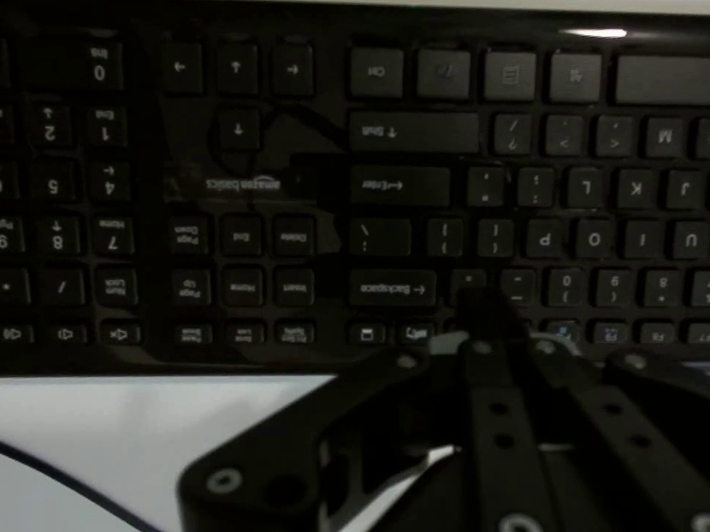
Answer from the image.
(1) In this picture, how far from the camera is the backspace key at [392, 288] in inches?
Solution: 8.0 inches
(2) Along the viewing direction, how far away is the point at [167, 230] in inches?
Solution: 7.9 inches
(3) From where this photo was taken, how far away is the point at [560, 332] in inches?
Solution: 8.2 inches
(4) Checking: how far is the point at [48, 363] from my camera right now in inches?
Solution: 8.3 inches
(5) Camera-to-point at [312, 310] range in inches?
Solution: 8.2 inches
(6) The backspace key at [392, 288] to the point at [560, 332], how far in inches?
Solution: 2.7 inches
